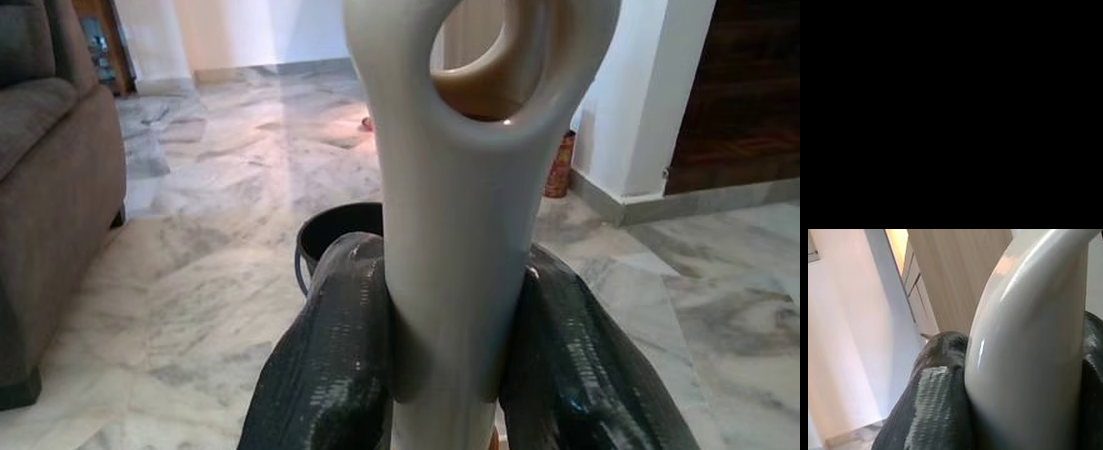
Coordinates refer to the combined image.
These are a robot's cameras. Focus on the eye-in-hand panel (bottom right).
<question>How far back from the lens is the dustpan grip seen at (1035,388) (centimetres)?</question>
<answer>6.2 cm</answer>
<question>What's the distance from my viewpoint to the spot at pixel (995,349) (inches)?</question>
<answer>2.4 in</answer>
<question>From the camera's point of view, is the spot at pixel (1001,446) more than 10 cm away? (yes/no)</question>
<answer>No</answer>
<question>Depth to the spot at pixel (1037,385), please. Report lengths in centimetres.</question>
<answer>6.2 cm</answer>
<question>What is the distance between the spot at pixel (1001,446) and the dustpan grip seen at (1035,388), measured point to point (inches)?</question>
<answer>0.5 in</answer>
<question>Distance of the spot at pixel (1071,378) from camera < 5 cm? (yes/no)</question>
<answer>No</answer>
